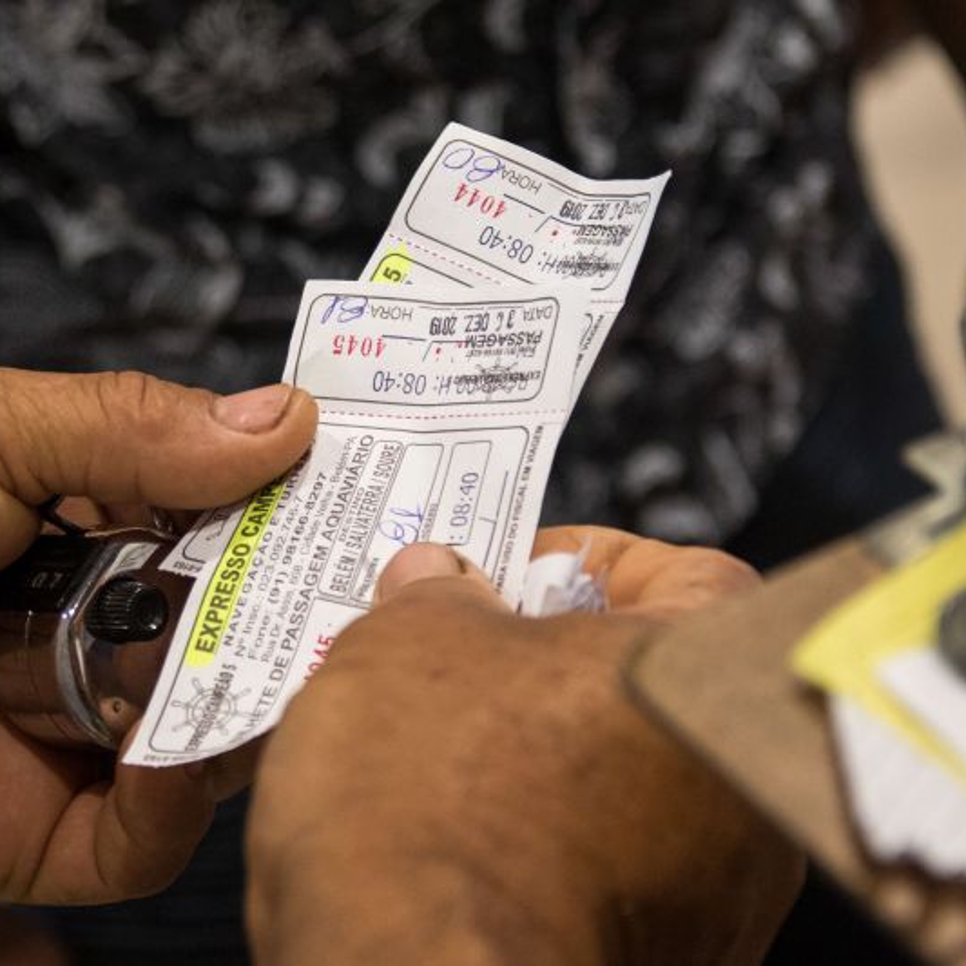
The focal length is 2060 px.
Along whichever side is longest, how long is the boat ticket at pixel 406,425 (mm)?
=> Roughly 142 mm
